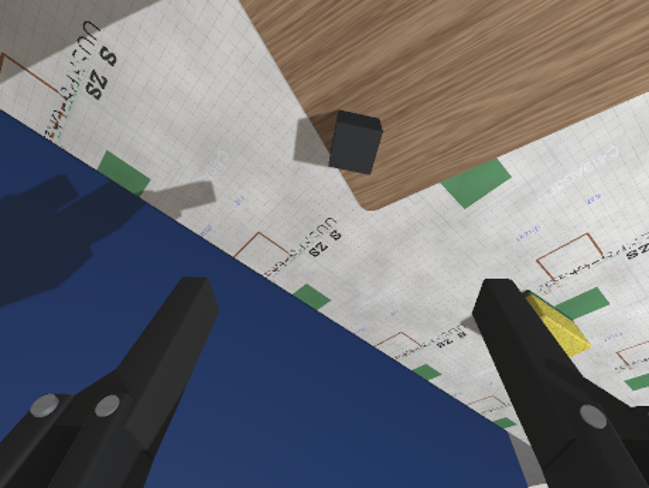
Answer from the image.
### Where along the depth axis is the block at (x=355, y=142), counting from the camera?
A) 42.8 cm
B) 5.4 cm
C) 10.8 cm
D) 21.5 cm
D)

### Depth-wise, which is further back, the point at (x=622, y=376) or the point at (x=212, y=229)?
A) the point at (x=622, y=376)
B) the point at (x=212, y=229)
A)

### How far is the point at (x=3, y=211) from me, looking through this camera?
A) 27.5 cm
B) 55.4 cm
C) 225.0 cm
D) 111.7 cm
A)

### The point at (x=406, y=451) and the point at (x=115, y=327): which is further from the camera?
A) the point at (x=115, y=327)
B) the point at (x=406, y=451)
B)

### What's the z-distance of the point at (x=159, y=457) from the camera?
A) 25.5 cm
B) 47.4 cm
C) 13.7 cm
A)

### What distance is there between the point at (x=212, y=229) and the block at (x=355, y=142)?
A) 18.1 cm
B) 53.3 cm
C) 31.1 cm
A)

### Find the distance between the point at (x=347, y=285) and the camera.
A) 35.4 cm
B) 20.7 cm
A)

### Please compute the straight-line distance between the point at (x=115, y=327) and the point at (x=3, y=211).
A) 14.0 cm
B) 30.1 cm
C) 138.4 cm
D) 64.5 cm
A)

